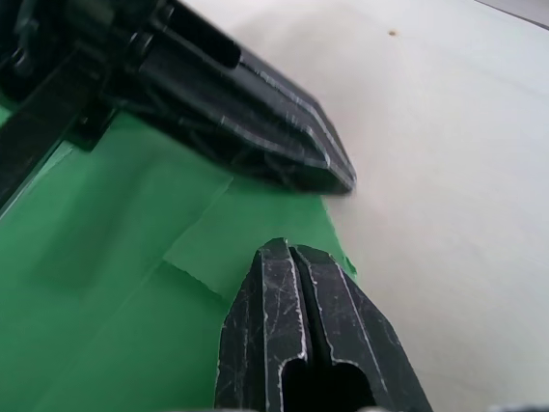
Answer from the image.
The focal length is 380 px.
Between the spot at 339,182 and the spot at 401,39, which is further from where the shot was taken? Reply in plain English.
Measured from the camera, the farther of the spot at 401,39 and the spot at 339,182 is the spot at 401,39.
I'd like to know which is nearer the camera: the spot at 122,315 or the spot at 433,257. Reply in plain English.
Between the spot at 122,315 and the spot at 433,257, the one closer to the camera is the spot at 122,315.
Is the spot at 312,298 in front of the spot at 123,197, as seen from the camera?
yes
